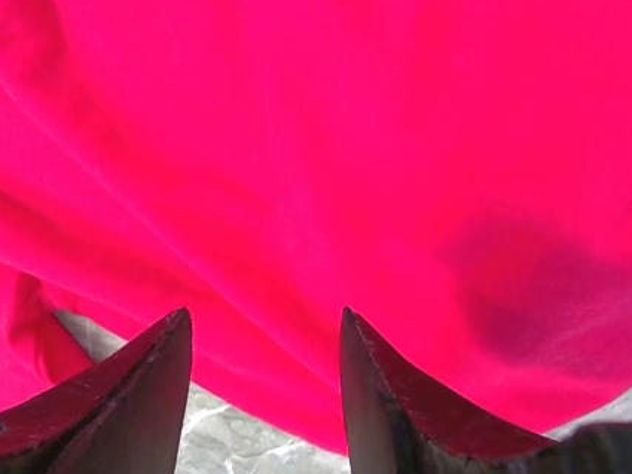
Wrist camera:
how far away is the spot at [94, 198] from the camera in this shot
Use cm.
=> 21.6 cm
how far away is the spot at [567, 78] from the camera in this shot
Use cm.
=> 16.5 cm
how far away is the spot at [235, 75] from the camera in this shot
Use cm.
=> 18.5 cm
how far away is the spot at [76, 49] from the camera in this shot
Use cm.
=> 19.5 cm
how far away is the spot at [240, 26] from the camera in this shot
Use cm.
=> 18.0 cm
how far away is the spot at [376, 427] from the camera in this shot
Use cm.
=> 8.7 cm
